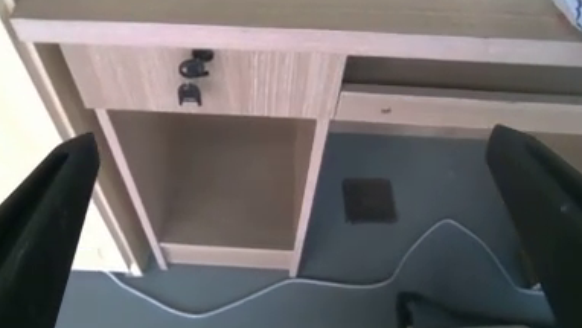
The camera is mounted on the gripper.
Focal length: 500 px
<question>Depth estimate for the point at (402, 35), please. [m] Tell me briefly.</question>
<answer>The point at (402, 35) sits about 0.460 m away.</answer>
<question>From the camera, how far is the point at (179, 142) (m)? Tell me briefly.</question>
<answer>About 1.039 m from the camera.</answer>
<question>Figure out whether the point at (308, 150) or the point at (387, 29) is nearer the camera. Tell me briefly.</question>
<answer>I'd say the point at (387, 29).</answer>
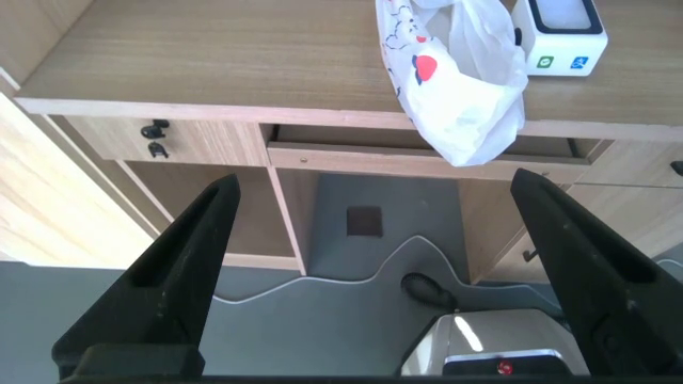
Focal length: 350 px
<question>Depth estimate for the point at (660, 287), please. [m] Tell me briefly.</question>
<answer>The point at (660, 287) sits about 0.079 m away.</answer>
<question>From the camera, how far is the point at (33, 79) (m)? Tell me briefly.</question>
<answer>About 0.480 m from the camera.</answer>
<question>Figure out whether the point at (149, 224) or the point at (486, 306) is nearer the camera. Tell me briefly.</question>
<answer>I'd say the point at (149, 224).</answer>
